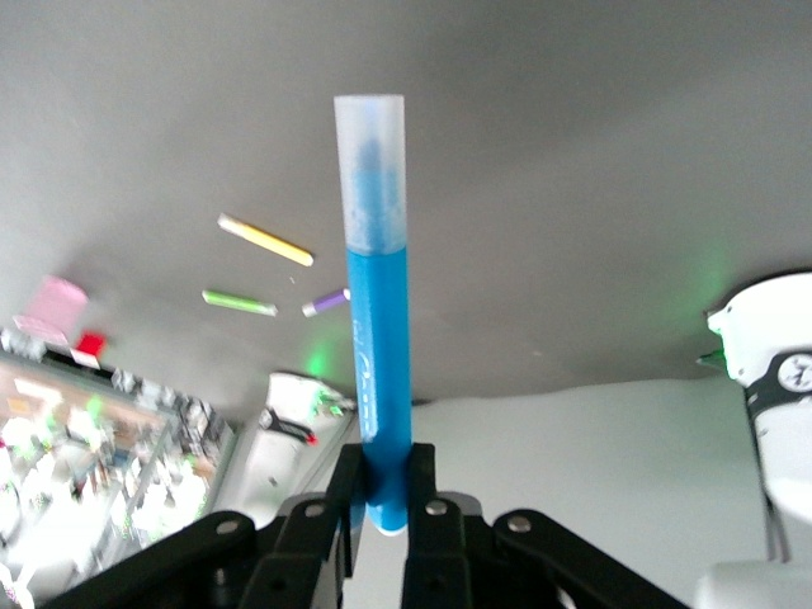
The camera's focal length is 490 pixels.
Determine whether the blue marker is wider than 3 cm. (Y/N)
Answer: N.
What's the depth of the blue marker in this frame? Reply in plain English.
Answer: 11 cm from the camera.
